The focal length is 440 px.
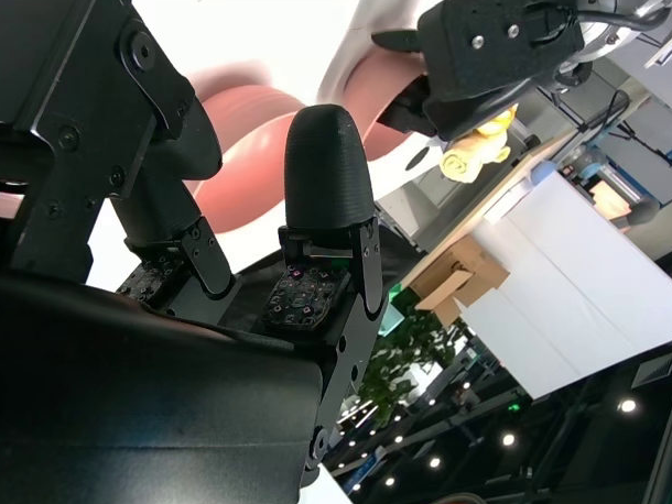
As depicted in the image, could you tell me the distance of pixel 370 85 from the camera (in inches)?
15.20

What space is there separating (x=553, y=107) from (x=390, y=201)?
88.5cm

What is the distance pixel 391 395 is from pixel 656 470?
2102 millimetres

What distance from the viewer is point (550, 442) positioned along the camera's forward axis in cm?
388.8

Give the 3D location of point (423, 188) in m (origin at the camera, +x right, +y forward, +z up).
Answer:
(0.427, 2.131, 0.309)

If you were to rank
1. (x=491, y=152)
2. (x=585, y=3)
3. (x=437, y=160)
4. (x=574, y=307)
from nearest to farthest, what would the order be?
(x=585, y=3) < (x=491, y=152) < (x=437, y=160) < (x=574, y=307)

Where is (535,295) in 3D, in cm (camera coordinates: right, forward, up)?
(102.9, 222.9, -22.5)

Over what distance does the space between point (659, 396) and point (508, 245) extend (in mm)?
2456

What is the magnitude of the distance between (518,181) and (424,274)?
66.4 cm

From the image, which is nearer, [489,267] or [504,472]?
[489,267]

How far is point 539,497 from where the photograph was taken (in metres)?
3.474

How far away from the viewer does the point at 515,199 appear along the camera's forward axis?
7.174 ft

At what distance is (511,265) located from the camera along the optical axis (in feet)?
7.452

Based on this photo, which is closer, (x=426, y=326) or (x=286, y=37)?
(x=286, y=37)

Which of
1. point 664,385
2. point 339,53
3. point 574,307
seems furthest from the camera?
point 664,385

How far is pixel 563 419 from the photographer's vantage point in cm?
401.7

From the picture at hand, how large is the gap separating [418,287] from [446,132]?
205.1 cm

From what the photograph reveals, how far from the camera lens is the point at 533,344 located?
2.286 meters

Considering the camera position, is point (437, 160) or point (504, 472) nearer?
point (437, 160)

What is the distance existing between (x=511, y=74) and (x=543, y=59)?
2.5 cm

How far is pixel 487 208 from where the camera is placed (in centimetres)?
208.7

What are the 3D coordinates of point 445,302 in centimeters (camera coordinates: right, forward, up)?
(61.2, 243.2, -28.1)

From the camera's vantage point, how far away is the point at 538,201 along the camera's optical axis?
2147 mm
